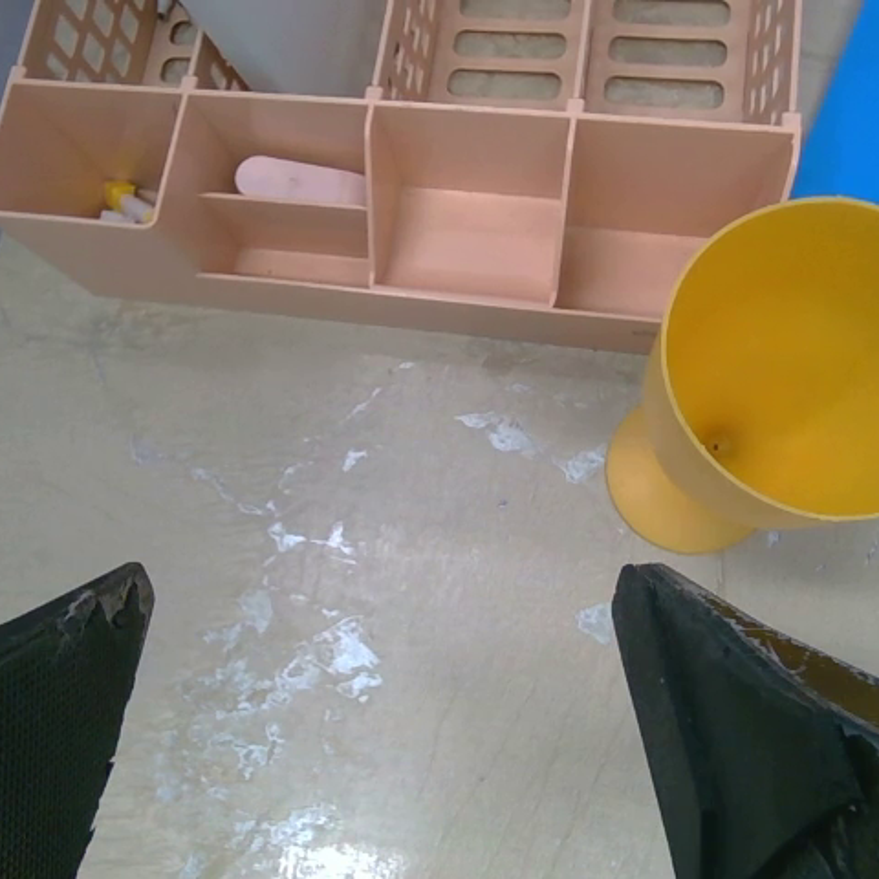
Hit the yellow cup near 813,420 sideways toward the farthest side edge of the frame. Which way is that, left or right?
left
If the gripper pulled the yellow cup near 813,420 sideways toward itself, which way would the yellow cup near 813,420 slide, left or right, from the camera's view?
left
